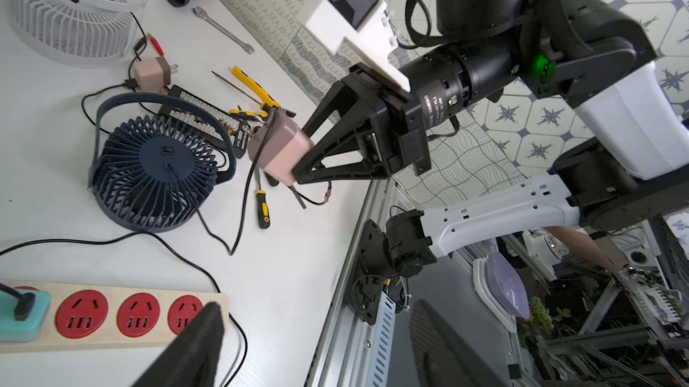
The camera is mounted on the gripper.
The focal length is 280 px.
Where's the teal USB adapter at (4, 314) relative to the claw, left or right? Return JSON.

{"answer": "left"}

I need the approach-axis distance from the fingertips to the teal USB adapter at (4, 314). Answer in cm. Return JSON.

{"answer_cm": 6.3}

